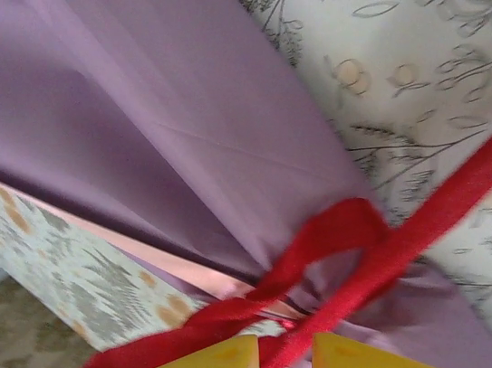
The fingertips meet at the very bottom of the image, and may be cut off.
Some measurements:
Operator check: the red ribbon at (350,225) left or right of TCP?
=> Right, no doubt.
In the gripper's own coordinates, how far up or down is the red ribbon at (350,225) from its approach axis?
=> 19mm up.
